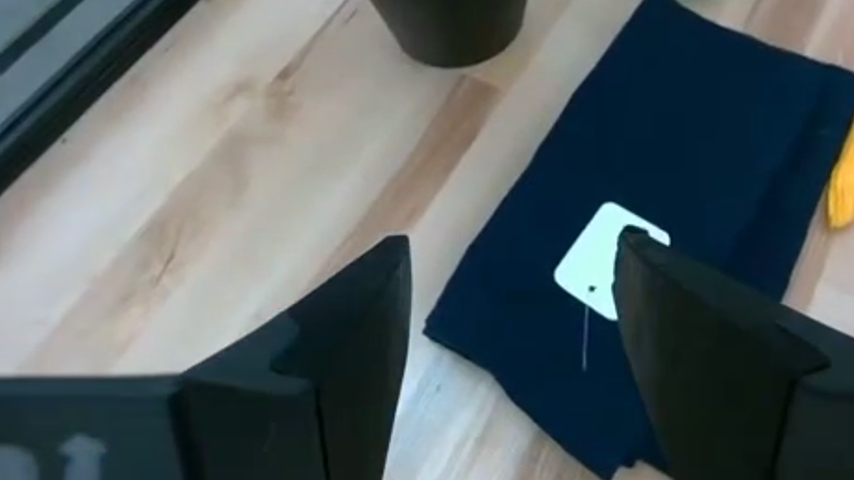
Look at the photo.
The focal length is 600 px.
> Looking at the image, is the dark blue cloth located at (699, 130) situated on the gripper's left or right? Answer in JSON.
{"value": "right"}
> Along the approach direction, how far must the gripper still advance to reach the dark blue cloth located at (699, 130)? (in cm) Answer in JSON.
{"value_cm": 19.1}
